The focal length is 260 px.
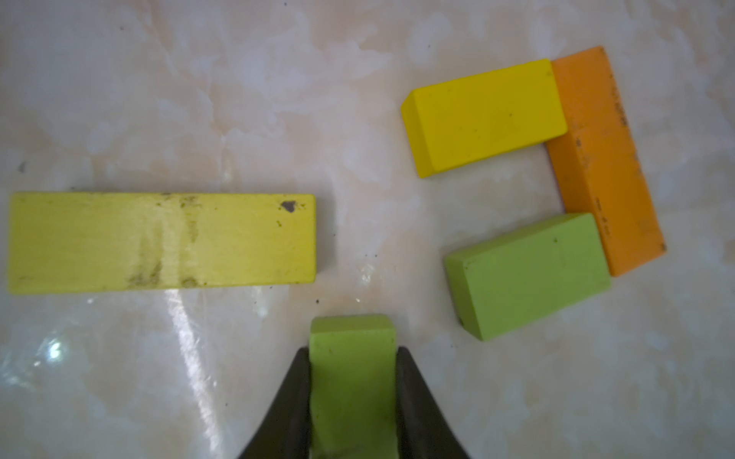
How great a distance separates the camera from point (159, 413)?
90 millimetres

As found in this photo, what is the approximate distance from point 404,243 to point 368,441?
2.55 inches

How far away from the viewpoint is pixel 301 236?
8.6 cm

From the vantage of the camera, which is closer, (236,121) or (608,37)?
(236,121)

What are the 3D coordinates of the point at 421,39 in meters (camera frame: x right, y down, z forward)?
(0.026, -0.074, 0.111)

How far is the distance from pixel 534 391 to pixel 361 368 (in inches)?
3.35

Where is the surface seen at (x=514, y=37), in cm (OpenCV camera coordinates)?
(7.1, -8.0, 11.8)

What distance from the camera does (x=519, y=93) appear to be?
0.331 feet

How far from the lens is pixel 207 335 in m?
0.09

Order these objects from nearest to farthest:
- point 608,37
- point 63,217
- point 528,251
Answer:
point 63,217
point 528,251
point 608,37

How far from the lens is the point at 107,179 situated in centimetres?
9.1

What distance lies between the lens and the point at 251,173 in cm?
9.8

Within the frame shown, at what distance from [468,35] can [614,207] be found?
0.09 meters

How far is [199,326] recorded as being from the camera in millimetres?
93

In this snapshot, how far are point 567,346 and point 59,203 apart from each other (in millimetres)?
196

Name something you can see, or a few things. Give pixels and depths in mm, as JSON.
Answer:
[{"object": "long yellow block", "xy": [161, 242], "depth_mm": 80}, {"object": "held lime green block", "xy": [352, 382], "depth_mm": 83}]

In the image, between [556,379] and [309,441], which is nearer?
[309,441]

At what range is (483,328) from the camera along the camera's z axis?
94mm
